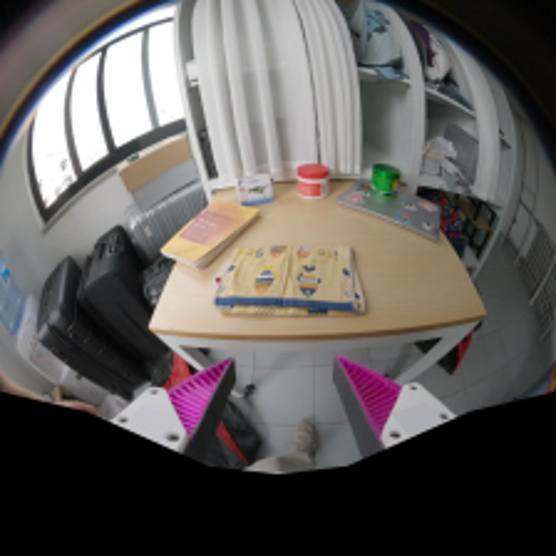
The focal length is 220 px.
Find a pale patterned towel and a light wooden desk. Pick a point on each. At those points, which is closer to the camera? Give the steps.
Pale patterned towel: pixel (291, 279), depth ≈ 40.8 cm
Light wooden desk: pixel (410, 294), depth ≈ 35.8 cm
Compare the depths: 35.8 < 40.8
Closer to the camera: light wooden desk
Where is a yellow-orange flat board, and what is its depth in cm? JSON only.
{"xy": [209, 232], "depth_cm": 52.2}
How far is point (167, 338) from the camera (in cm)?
39.0
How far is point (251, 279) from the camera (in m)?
0.42
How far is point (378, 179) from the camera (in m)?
0.55
